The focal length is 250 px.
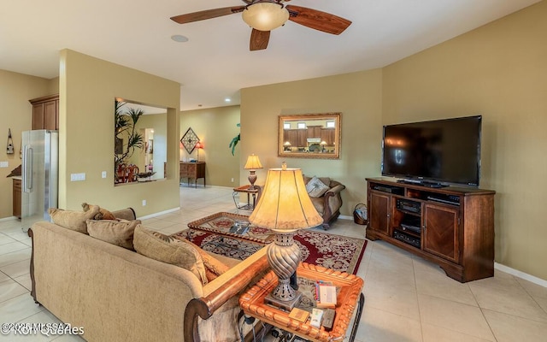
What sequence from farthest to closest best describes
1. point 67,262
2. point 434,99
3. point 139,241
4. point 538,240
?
point 434,99
point 538,240
point 67,262
point 139,241

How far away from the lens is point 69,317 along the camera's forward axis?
1.83 meters

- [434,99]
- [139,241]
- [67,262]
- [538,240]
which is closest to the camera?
[139,241]

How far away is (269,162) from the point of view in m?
6.02

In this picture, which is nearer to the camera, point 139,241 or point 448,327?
point 139,241

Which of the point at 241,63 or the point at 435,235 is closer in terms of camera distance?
the point at 435,235

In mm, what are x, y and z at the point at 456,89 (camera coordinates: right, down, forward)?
(2497, -1112, 3436)

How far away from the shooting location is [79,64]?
3.92 metres

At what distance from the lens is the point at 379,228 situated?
12.4ft

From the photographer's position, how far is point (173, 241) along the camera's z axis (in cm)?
148

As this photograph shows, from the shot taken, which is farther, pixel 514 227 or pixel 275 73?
pixel 275 73

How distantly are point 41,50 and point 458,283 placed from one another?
21.2 ft

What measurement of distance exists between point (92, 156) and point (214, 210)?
2.57 meters

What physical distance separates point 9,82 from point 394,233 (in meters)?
7.40

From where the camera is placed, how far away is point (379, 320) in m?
2.07

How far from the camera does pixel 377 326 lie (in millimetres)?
2000

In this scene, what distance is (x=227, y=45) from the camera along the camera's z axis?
3713mm

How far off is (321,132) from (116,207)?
4219 millimetres

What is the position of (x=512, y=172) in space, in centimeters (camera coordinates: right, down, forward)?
(274, 1, 290)

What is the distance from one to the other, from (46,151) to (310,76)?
15.7ft

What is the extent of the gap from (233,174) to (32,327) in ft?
23.1

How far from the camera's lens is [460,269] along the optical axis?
270 cm

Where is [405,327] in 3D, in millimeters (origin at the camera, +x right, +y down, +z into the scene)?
(1040, 1228, 1985)
